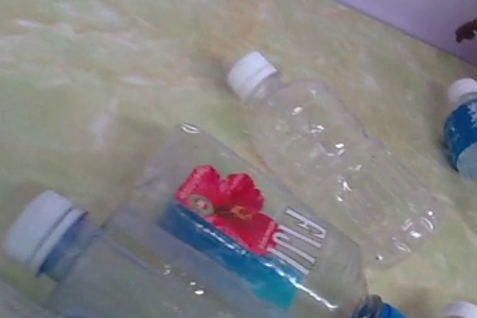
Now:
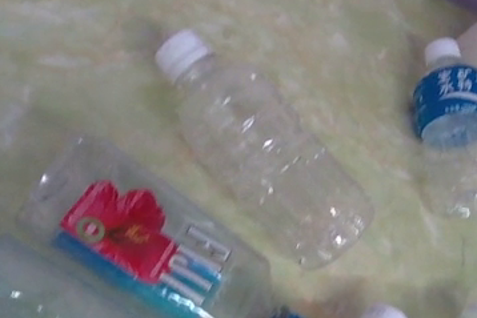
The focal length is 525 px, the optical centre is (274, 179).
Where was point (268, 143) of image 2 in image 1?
[340, 145]
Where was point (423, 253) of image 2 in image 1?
[476, 270]
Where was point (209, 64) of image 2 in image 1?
[277, 80]
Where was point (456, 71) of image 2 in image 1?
out of view
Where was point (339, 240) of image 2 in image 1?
[414, 234]
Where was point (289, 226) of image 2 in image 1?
[366, 222]
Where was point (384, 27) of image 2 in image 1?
[407, 74]
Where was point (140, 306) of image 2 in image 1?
[250, 279]
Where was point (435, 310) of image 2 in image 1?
out of view
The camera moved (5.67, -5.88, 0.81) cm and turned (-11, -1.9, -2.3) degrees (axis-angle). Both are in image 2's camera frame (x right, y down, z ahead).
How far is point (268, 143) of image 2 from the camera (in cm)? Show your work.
In image 1: (340, 145)
Lens distortion: small
Without the rotation = (340, 145) rotated by (11, 1.9, 2.3) degrees = (364, 44)
Parallax in y = 44 − 143 = -99 px
Pixels from centre = 44 − 179 = -135 px
Depth = (focal length × move down − pixels from centre × move ahead) ÷ parallax = (525 × (-5.88) − (-135) × 0.81) ÷ (-99) = (-3087 − (-109.35)) ÷ (-99) = -2977.65 ÷ (-99) = 30.1 cm
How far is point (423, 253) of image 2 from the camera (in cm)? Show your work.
In image 1: (476, 270)
Lens distortion: small
Without the rotation = (476, 270) rotated by (11, 1.9, 2.3) degrees = (491, 177)
Parallax in y = 177 − 253 = -76 px
Pixels from centre = 177 − 179 = -2 px
Depth = (focal length × move down − pixels from centre × move ahead) ÷ parallax = (525 × (-5.88) − (-2) × 0.81) ÷ (-76) = (-3087 − (-1.62)) ÷ (-76) = -3085.38 ÷ (-76) = 40.6 cm
